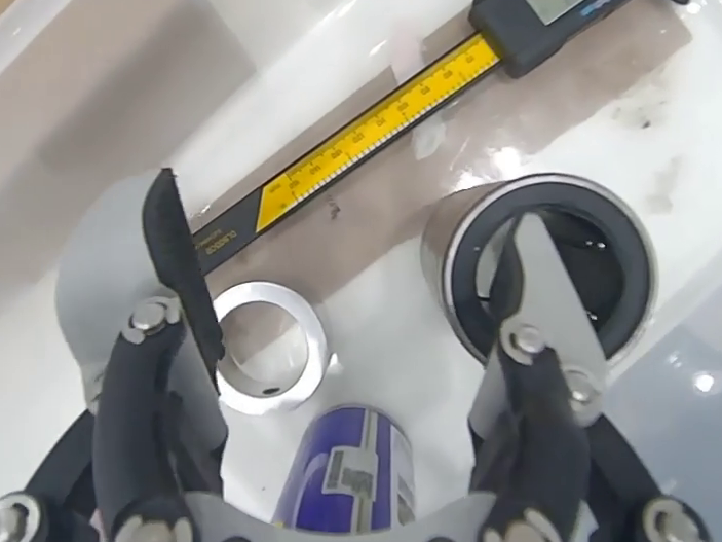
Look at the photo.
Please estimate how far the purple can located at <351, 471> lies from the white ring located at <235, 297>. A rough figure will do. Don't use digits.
Three inches

